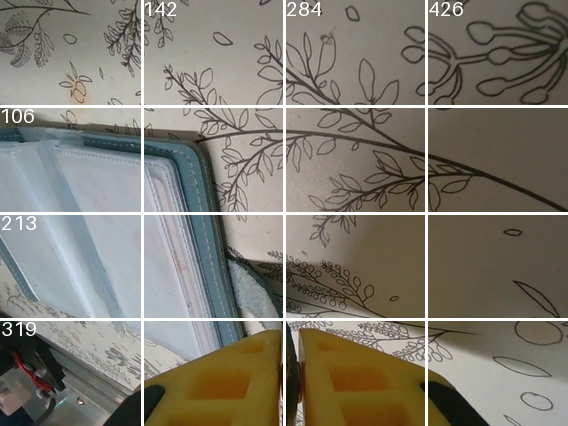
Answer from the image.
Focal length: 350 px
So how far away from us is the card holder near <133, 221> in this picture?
12 cm
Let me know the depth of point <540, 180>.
6 cm
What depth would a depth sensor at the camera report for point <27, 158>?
14 cm
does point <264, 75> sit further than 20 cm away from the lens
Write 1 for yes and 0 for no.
0
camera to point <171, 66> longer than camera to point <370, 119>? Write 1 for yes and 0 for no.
1
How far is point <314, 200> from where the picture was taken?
9 cm
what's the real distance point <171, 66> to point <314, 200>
5 cm
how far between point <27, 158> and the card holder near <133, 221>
6 cm
